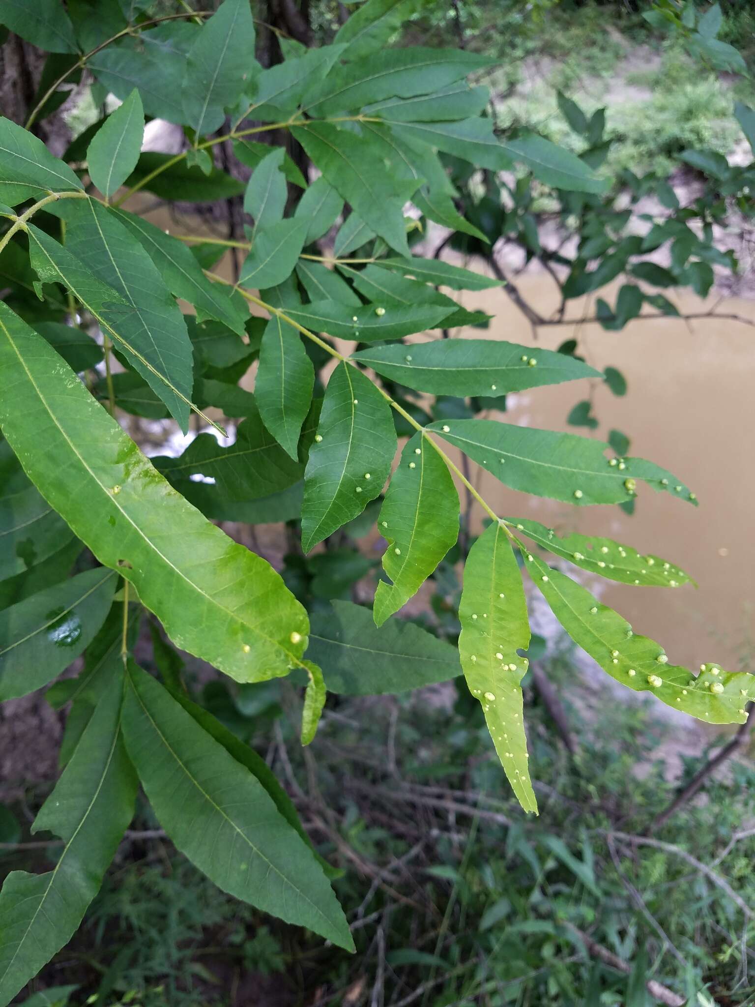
What is the longest dimension of the green leaflet at pixel (497, 651)? I need it in millimetres. Digits only. Answer: 86
I'd like to know the width of the green leaflet at pixel (497, 651). I need it in millimetres. Digits only. Answer: 21
Need the closer of the green leaflet at pixel (497, 651) and the leaf stem at pixel (378, 387) to the camera. Answer: green leaflet
